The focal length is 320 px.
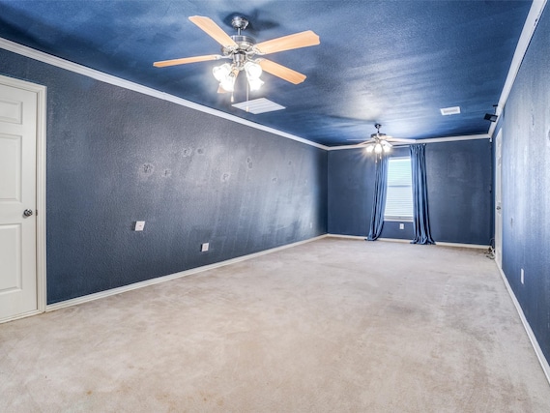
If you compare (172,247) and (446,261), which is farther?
(446,261)

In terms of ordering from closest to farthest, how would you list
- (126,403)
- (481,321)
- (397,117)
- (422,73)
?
(126,403)
(481,321)
(422,73)
(397,117)

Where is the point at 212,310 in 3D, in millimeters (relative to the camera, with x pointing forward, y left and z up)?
(3053, 604, -1000)

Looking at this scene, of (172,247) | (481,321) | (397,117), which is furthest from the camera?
(397,117)

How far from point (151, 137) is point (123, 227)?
1145mm

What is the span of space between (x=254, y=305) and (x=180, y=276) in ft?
5.01

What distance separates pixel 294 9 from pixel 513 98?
2711 millimetres

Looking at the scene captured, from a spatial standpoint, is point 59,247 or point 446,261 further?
point 446,261

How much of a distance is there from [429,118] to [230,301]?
4.46 m

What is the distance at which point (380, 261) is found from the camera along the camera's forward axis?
5.44 metres

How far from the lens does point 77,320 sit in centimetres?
275

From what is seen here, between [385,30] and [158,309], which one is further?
[158,309]

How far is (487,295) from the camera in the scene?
3656 mm

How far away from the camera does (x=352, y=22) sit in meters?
2.47

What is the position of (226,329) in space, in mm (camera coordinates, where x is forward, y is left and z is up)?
(2643, 402, -1016)

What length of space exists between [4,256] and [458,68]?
462 centimetres

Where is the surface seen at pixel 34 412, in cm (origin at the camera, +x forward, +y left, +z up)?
(160, 124, -106)

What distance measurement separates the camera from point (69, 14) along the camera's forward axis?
2274mm

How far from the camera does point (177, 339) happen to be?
2453 mm

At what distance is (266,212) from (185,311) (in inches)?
130

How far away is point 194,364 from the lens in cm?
210

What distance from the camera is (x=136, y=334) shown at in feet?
8.28

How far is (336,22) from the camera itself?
2461 mm
